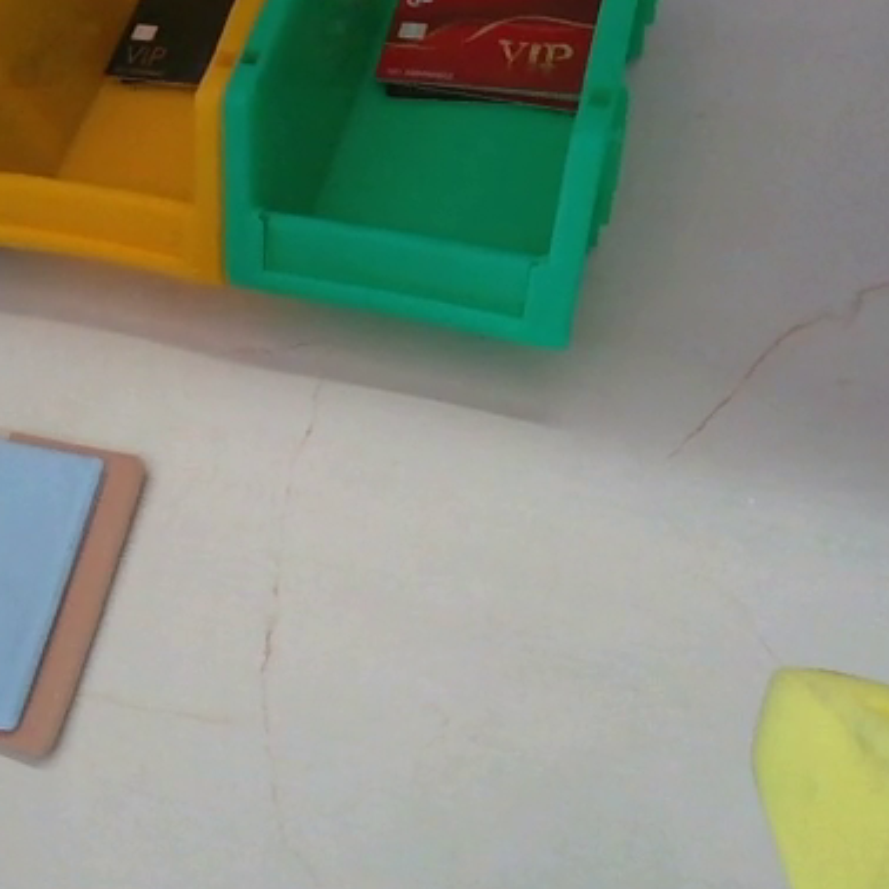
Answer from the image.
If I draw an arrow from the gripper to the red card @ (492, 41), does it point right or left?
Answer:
right
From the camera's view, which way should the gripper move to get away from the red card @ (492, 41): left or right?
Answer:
left
